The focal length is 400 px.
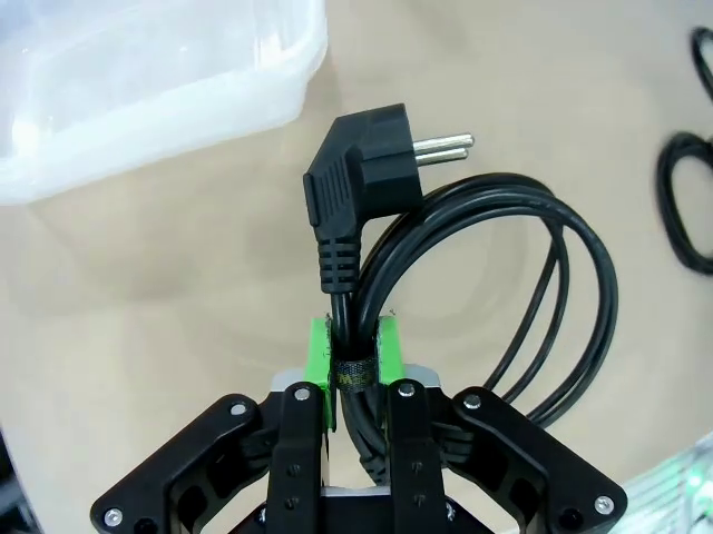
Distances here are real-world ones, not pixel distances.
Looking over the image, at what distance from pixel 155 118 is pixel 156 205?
0.389ft

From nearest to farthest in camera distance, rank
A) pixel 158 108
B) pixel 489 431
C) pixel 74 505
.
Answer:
1. pixel 489 431
2. pixel 158 108
3. pixel 74 505

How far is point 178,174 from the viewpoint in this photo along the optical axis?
0.953 feet

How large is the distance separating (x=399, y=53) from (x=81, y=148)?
0.249m

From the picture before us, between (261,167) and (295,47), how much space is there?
4.94 inches

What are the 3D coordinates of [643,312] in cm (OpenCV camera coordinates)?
(26.7, 3.6, 30.8)

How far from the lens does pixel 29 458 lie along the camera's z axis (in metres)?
0.279

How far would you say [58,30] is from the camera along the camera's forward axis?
0.264 m

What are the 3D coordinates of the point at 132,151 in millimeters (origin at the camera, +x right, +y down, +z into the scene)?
(-155, -84, 241)

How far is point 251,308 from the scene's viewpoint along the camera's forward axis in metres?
0.292

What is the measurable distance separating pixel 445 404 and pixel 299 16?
20.4 centimetres

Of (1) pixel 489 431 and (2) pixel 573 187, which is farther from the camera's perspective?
(2) pixel 573 187

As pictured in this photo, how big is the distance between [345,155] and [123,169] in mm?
245

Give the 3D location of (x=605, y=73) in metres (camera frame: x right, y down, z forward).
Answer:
(0.245, -0.196, 0.309)

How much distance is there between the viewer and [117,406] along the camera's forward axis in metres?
0.286

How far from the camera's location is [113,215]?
11.32 inches

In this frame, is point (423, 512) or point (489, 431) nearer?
point (423, 512)

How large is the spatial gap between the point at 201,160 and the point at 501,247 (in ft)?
0.802

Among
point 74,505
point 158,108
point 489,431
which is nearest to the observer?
point 489,431

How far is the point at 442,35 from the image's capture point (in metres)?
0.301

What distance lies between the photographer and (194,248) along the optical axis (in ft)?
0.954

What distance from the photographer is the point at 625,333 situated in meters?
0.307

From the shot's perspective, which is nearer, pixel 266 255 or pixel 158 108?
pixel 158 108
